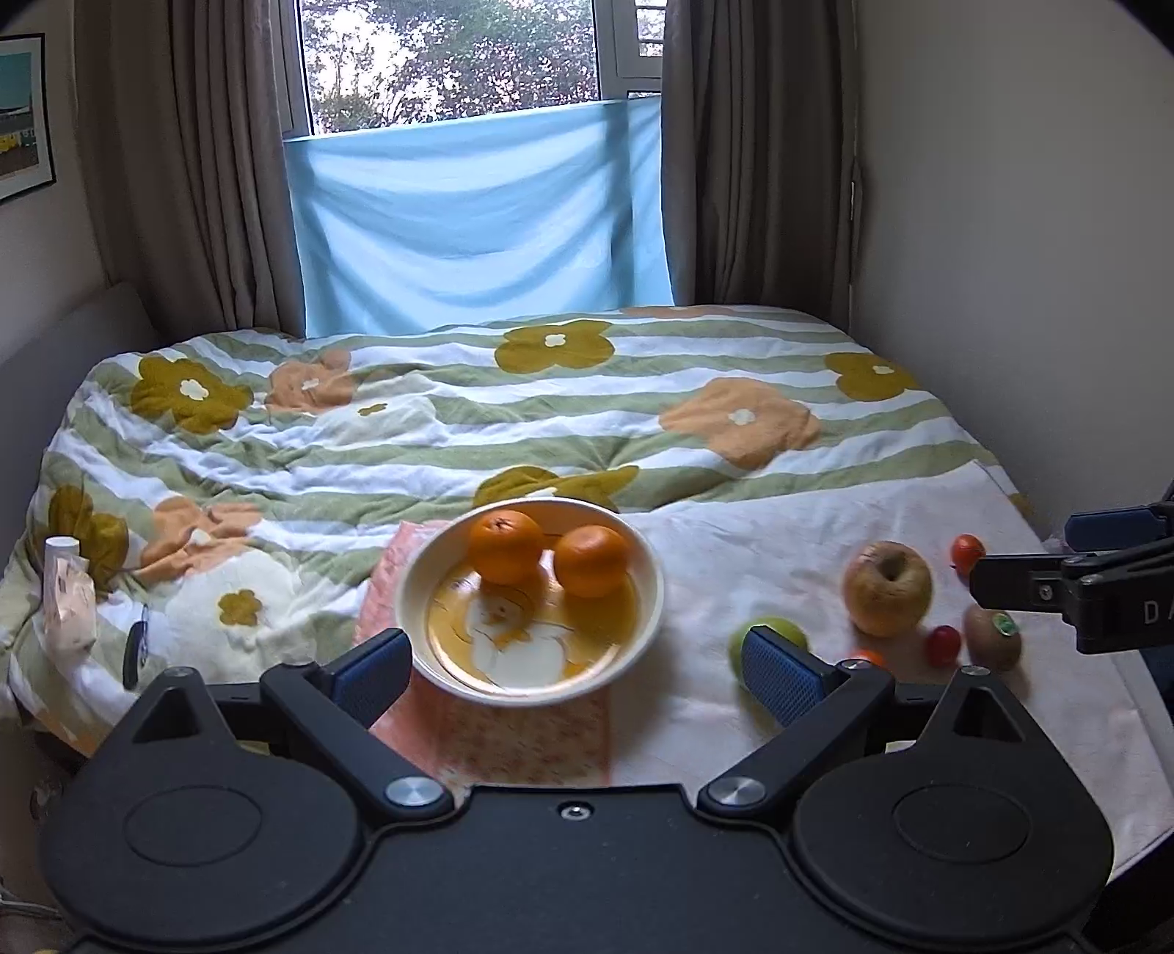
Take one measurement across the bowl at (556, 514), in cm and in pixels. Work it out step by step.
True span ≈ 19.5 cm
Edge pixels: (396, 617), (663, 586)
Apparent span = sqrt((663 - 396)^2 + (617 - 586)^2) = 269 px
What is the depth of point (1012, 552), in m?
0.408
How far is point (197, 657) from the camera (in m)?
0.586
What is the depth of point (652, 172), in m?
1.381
